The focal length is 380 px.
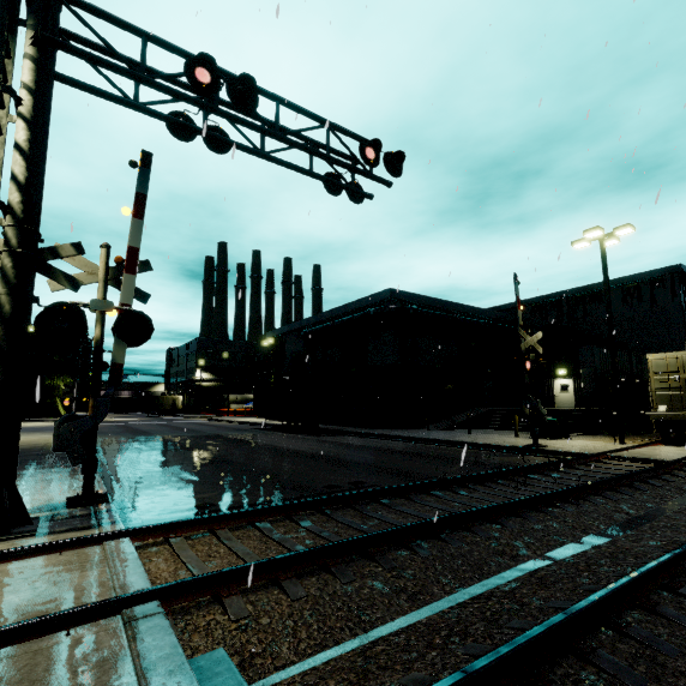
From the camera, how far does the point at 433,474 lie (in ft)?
38.2

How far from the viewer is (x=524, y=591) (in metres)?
4.24

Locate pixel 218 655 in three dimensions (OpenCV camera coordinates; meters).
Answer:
(-1.03, 2.59, 3.04)

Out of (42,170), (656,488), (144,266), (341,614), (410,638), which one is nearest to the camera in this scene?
(410,638)

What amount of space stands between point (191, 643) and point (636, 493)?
9.86m

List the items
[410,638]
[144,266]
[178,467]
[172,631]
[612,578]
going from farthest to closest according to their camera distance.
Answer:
[178,467] → [144,266] → [612,578] → [410,638] → [172,631]

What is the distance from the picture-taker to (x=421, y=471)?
12048 mm

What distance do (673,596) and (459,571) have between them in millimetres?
2109

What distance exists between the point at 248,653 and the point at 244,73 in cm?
910

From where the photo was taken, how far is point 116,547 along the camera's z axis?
15.6 ft

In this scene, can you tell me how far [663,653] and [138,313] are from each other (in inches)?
338

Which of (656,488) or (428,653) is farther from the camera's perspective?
(656,488)

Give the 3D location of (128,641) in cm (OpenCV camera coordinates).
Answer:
(-169, 236, 287)

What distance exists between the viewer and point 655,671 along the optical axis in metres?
2.90

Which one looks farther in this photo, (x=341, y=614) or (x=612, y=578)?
(x=612, y=578)

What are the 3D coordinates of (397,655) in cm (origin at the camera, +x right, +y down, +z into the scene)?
(44, 257, 308)

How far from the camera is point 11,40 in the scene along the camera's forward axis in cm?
656

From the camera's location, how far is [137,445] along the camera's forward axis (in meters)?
19.5

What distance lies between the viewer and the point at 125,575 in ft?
13.1

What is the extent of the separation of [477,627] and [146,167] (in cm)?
1004

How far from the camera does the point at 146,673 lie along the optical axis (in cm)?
251

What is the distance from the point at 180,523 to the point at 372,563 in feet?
9.55

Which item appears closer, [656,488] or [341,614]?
[341,614]
